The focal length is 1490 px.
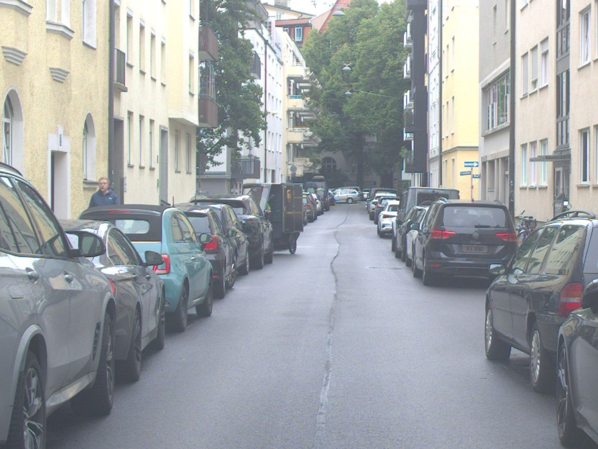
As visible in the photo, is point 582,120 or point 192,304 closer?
point 192,304

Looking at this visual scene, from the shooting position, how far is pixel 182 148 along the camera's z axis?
51.4 meters

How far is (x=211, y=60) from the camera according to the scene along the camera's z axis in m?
56.9

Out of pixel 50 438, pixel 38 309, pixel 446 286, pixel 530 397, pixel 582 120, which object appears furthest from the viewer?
pixel 582 120

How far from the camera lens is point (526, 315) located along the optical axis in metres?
12.8

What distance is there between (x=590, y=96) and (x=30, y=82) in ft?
46.0

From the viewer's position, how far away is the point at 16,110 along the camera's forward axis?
26.5 metres

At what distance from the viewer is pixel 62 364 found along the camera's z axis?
8.39m

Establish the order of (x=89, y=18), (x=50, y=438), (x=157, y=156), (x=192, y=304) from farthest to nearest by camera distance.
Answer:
(x=157, y=156) > (x=89, y=18) > (x=192, y=304) > (x=50, y=438)

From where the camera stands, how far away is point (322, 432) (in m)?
9.93

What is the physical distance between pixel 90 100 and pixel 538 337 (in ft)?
74.1

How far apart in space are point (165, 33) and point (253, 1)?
18782 millimetres

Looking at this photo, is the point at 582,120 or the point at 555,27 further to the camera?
the point at 555,27

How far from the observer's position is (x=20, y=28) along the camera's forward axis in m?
26.4

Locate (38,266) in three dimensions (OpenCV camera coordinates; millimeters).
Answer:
(-1413, 227, 8109)

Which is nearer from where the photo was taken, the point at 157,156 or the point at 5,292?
the point at 5,292

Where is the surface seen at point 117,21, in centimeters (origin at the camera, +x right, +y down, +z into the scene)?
(-456, -507, 3739)

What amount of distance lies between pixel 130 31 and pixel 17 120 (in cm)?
1397

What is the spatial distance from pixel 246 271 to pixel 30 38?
5.71 m

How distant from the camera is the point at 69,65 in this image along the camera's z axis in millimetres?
30840

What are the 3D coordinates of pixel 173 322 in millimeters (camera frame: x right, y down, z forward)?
(-1291, 1004, 15338)

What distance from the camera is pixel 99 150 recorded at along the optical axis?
36.2 meters

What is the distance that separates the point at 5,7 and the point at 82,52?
6.37m
